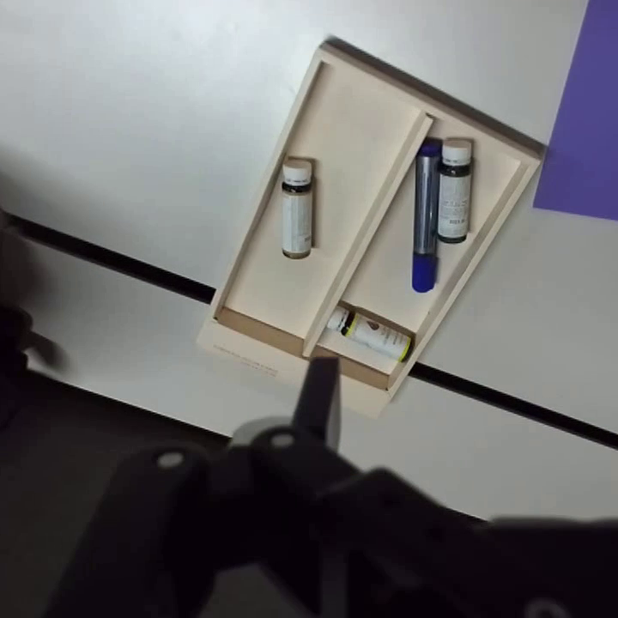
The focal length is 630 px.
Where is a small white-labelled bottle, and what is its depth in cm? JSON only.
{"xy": [455, 192], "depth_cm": 48.1}
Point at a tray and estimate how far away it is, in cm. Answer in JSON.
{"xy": [366, 111], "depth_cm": 47.2}
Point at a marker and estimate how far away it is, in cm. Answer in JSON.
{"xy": [427, 210], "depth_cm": 49.6}
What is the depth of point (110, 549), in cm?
8.7
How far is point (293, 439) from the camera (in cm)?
11.6
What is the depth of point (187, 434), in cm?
65.5
